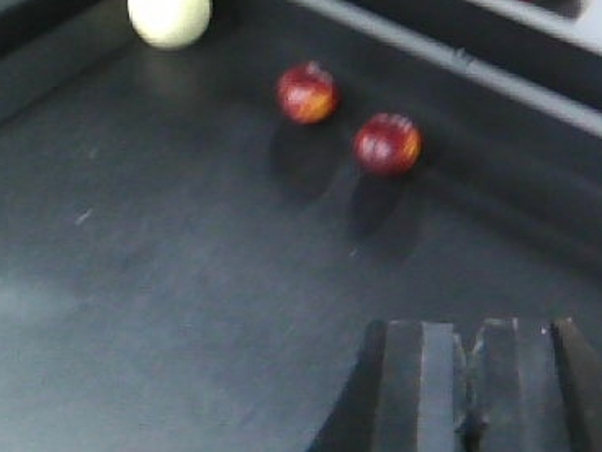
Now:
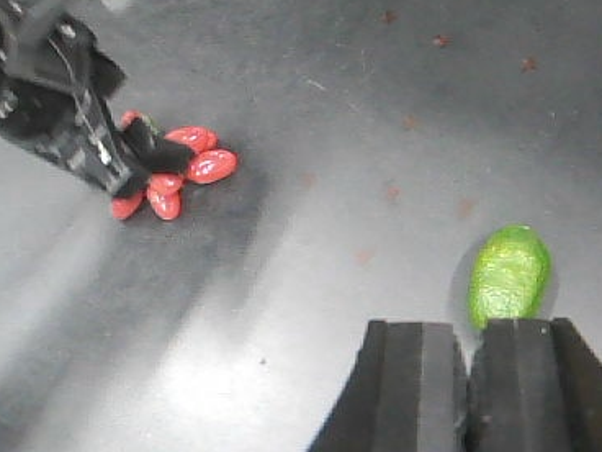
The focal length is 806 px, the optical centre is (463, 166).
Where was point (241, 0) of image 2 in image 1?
[264, 344]
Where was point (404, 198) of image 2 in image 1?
out of view
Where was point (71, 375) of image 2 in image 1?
out of view
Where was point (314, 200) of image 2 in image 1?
out of view
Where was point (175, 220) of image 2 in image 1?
out of view
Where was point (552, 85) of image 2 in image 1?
out of view
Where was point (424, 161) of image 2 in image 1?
out of view
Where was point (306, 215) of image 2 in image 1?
out of view
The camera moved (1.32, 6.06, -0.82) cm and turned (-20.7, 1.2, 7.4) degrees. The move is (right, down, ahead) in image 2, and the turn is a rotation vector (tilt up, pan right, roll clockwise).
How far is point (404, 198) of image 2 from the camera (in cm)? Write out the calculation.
Match in image 1: out of view, so can't triangulate
Depth by eye ≈ 59.6 cm
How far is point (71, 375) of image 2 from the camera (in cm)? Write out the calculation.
Match in image 1: out of view, so can't triangulate
Depth by eye ≈ 53.4 cm
